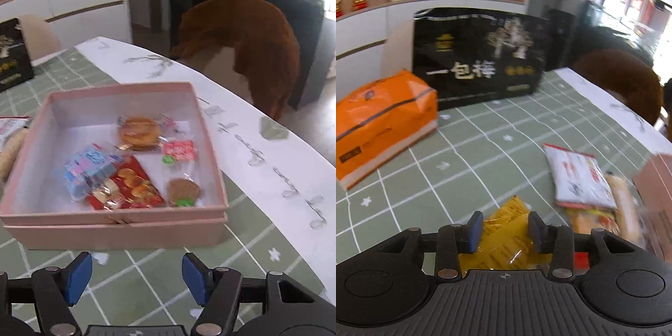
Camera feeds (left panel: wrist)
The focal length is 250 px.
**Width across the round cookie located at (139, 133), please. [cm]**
5.2 centimetres.

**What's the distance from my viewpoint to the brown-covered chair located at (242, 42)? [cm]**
66.5 centimetres.

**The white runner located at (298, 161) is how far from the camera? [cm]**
27.1 centimetres.

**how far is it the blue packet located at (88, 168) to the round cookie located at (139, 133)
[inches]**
3.2 inches.

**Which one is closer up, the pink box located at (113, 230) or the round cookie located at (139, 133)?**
The pink box.

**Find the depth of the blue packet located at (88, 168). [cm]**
26.7 centimetres.

